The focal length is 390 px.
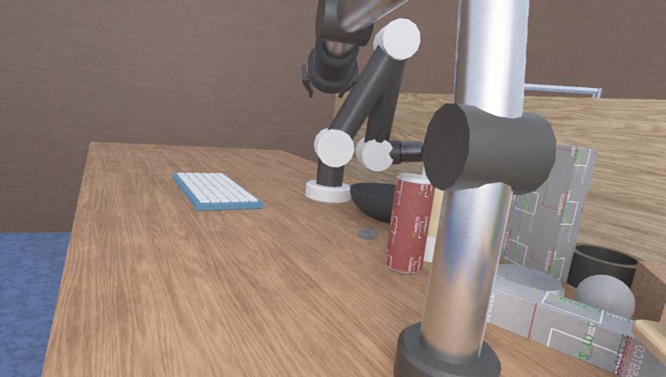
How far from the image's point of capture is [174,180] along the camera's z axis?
0.93 m

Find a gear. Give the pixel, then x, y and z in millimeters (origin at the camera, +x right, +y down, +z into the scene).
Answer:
(367, 234), at (58, 78, 657)

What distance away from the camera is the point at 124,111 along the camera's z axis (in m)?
2.44

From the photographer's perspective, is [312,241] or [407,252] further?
[312,241]

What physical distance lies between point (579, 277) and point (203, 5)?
259.0 centimetres

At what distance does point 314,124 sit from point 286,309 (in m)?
2.54

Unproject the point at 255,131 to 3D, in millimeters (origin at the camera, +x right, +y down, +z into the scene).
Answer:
(-550, -405, 2742)

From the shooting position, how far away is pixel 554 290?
0.44m

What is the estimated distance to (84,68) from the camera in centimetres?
232.1

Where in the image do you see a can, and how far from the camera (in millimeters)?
(409, 224), 513 millimeters

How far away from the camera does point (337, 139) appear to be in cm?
86.4

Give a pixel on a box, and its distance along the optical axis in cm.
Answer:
(550,215), 54.7 cm

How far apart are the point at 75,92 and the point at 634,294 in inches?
109.07

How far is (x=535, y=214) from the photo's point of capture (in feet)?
1.88

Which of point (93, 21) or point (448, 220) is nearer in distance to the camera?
point (448, 220)

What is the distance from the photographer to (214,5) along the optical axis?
8.126ft

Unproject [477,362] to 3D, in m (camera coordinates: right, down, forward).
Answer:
(0.110, 0.132, 0.293)

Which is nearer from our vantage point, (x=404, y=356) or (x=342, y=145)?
(x=404, y=356)

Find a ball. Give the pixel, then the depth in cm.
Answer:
(606,295), 42.5 cm

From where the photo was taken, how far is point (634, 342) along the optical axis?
0.34m

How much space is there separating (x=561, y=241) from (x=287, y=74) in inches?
96.20
